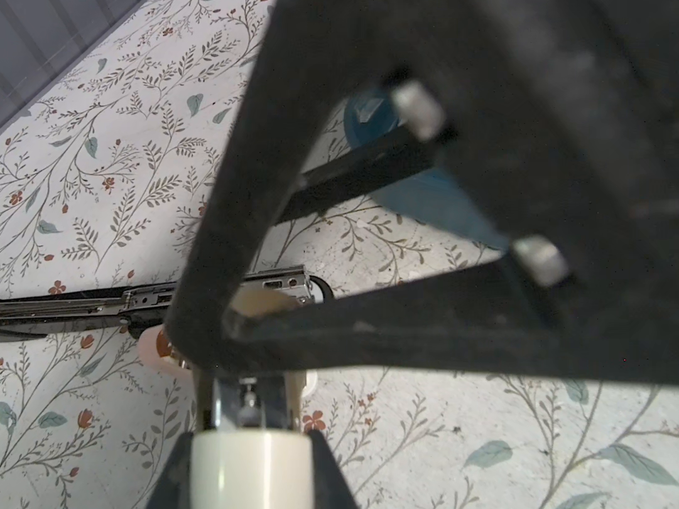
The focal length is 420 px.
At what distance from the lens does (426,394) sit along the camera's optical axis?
0.28 meters

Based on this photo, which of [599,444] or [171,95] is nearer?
[599,444]

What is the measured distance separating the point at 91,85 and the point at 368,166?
472 mm

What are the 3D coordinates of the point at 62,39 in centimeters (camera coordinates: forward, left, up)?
(47.9, 36.7, 26.9)

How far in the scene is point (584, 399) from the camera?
274 mm

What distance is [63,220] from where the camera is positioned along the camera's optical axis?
1.169ft

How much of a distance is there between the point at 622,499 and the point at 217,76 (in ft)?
1.41

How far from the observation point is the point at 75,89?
443 millimetres

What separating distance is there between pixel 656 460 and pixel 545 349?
0.25 meters

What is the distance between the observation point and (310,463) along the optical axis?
0.08m

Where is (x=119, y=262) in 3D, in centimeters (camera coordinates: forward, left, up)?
(33.2, 18.8, -0.7)

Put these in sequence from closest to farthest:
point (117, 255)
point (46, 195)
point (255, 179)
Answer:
point (255, 179), point (117, 255), point (46, 195)

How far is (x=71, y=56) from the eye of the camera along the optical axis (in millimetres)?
499

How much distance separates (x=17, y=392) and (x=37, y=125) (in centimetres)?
29.6

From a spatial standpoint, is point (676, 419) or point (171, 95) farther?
point (171, 95)

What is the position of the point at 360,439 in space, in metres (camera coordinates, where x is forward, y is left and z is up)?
(0.267, -0.009, -0.100)

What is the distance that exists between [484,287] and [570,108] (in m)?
0.03

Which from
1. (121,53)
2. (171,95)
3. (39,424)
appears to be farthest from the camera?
(121,53)

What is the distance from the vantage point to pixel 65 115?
1.394 ft

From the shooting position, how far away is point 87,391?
0.28m

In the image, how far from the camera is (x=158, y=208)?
0.35 meters

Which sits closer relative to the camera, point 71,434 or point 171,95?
point 71,434

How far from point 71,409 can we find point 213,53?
14.35 inches
